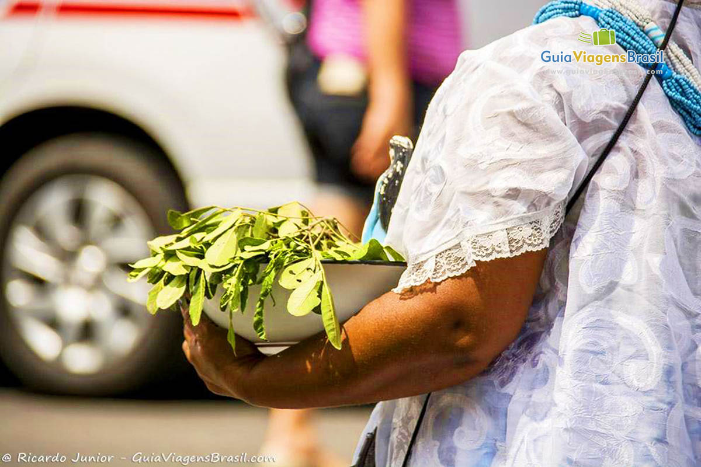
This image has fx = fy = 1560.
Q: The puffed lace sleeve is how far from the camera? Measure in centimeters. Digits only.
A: 162
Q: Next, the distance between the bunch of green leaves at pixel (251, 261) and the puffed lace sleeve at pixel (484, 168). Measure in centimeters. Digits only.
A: 28
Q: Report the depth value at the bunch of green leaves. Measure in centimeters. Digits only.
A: 170
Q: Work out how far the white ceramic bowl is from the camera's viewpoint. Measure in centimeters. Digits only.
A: 173
